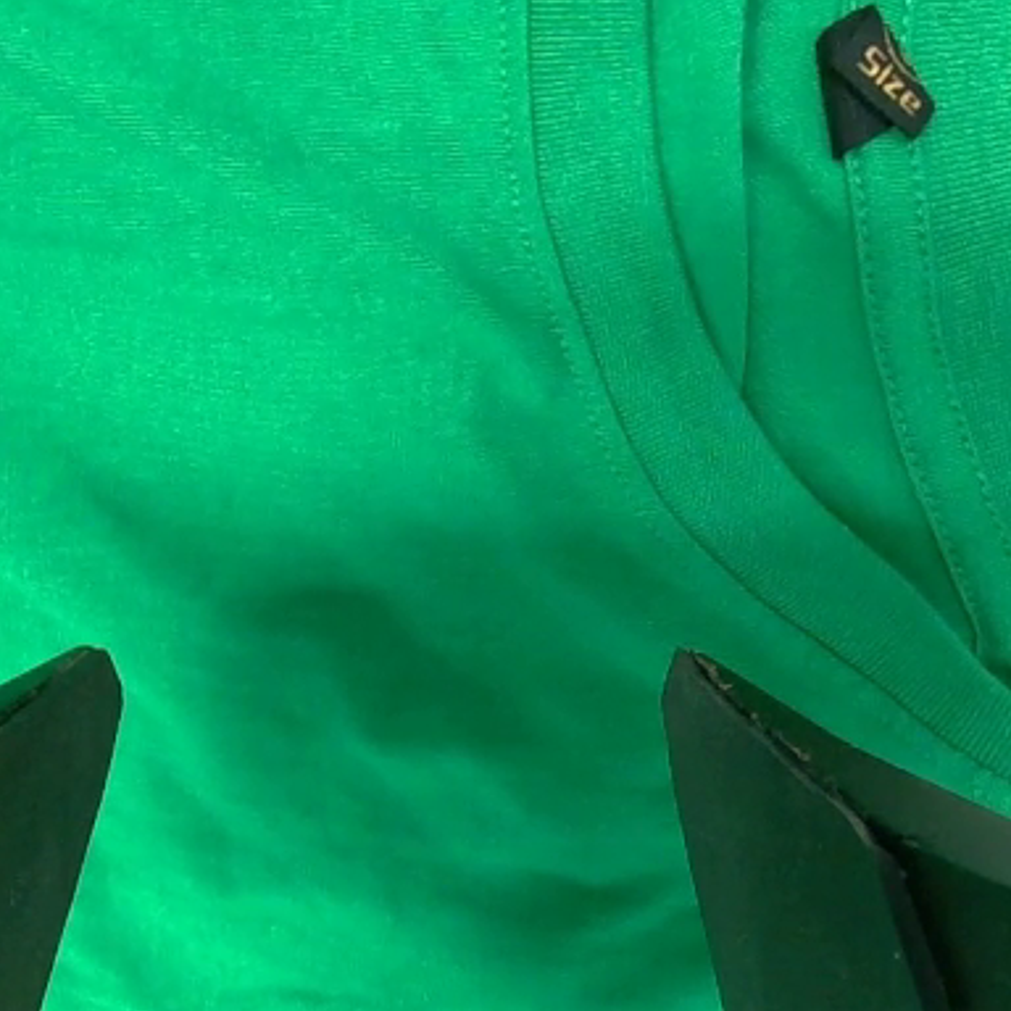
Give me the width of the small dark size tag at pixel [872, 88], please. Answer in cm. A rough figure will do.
The small dark size tag at pixel [872, 88]: about 1 cm.
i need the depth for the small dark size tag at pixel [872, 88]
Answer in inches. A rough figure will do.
I'd estimate 6 in.
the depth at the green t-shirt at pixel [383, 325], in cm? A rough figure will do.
The camera is 17 cm from the green t-shirt at pixel [383, 325].
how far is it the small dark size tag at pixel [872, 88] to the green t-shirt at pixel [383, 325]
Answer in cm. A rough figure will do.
roughly 8 cm
